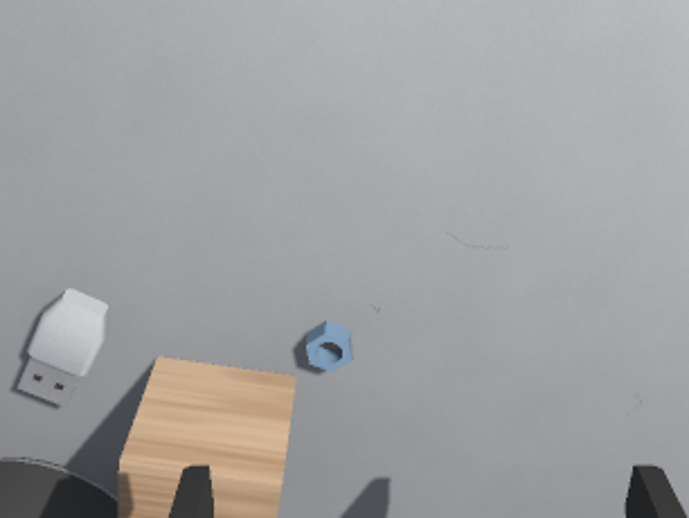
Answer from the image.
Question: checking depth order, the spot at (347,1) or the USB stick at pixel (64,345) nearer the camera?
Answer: The spot at (347,1)

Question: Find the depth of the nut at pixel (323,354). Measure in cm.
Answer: 19.1 cm

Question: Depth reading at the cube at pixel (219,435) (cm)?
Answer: 17.9 cm

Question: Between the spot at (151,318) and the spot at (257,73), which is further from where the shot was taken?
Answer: The spot at (151,318)

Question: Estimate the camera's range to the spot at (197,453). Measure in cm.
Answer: 17.4 cm

